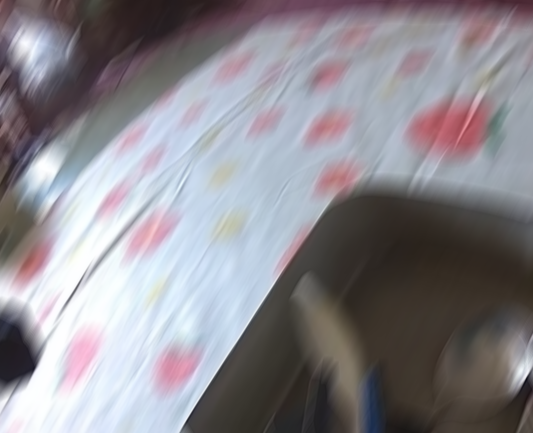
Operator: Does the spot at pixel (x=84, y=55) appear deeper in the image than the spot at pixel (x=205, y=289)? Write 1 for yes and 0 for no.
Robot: 1
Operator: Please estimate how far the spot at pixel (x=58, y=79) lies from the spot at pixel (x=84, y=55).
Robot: Approximately 18.3 cm.
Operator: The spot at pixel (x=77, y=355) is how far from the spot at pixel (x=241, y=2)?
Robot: Approximately 159.0 cm.
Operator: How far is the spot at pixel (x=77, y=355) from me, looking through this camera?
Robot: Approximately 29.9 cm.
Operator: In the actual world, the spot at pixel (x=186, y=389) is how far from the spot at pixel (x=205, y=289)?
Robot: Approximately 7.6 cm.
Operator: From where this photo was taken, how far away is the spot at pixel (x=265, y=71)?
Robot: Approximately 55.9 cm.
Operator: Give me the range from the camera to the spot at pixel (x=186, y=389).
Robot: Approximately 23.8 cm.
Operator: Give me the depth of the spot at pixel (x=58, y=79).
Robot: Approximately 161.0 cm.
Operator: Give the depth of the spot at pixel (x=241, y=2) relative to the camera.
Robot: Approximately 156.2 cm.
